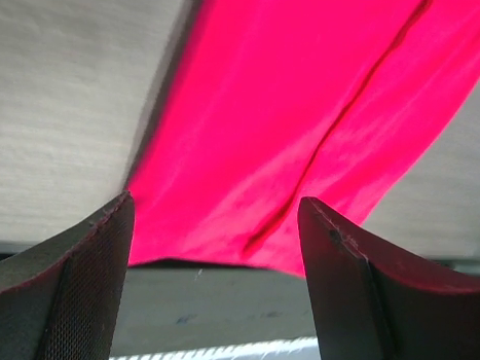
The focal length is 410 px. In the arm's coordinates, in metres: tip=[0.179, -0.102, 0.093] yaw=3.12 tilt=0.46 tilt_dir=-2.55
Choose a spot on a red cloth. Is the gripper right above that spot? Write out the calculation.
Red cloth: pixel (354, 20)
Spot straight below the gripper: (160, 100)
Gap right in the picture: about 0.110 m
Gap up in the picture: about 0.032 m
Picture right, in the arm's axes = (cos(yaw), sin(yaw)) = (cos(3.12), sin(3.12)) = (-1.000, 0.022)
Picture up, in the arm's axes = (-sin(yaw), cos(yaw)) = (-0.022, -1.000)
Move = gap right * picture right + gap up * picture up = 0.110 * (-1.000, 0.022) + 0.032 * (-0.022, -1.000) = (-0.111, -0.030) m
Target = tip + move = (0.179, -0.102) + (-0.111, -0.030) = (0.068, -0.132) m
Distance to move = sqrt((-0.111)^2 + (-0.030)^2) = 0.115 m
Lined up (within 0.02 m)? 0.115 >= 0.02, so no
